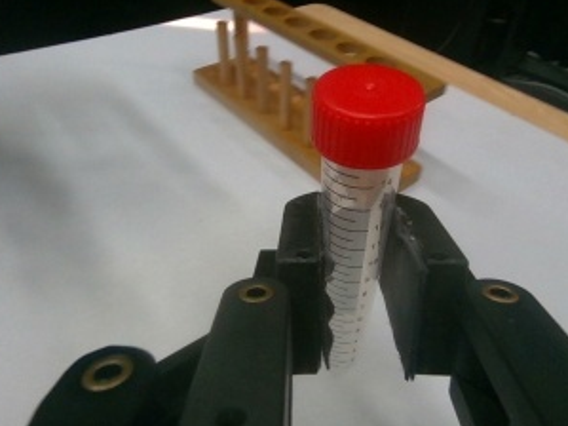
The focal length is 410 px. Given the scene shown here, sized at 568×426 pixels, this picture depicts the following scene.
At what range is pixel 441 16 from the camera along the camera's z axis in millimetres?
1424

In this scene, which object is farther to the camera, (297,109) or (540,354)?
(297,109)

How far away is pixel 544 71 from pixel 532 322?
2228 millimetres

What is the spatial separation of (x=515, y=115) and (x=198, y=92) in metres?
0.34

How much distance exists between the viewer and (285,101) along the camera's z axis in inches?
12.92

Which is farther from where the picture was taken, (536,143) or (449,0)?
(449,0)

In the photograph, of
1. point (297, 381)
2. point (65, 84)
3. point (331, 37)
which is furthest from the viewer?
point (65, 84)

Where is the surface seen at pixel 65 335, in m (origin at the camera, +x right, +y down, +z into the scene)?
(-0.117, 0.066, 0.231)

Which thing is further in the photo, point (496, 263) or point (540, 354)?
point (496, 263)

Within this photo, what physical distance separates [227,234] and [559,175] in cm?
28.2

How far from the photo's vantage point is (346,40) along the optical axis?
1.012 feet

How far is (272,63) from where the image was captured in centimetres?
46.4

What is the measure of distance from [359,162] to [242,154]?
0.28 meters

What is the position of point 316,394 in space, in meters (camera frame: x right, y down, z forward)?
(0.017, 0.091, 0.208)

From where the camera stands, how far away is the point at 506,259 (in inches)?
10.65

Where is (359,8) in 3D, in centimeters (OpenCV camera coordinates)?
(28.5, -76.2, 150.7)

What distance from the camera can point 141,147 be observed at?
13.83 inches

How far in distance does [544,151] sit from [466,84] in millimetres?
164

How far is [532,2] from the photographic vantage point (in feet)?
4.59

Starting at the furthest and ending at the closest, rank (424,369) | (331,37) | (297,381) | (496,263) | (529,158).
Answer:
(529,158)
(331,37)
(496,263)
(297,381)
(424,369)

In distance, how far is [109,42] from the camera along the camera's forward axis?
49.4 cm

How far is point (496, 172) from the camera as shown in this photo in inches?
13.29

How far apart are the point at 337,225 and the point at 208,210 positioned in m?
0.23
